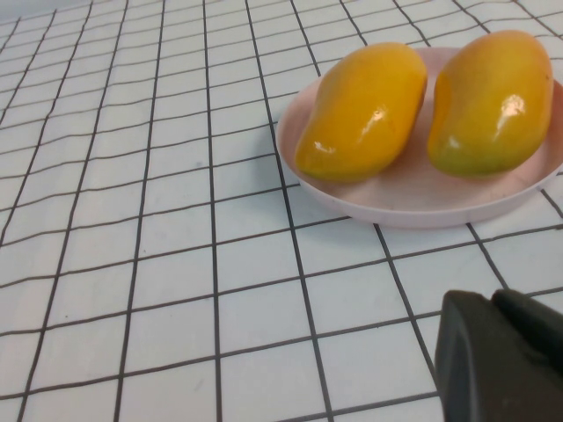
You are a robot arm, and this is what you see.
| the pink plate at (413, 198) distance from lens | 314 mm |
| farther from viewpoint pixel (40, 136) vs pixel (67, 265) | pixel (40, 136) |
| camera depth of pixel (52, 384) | 265 mm |
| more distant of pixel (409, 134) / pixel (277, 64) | pixel (277, 64) |
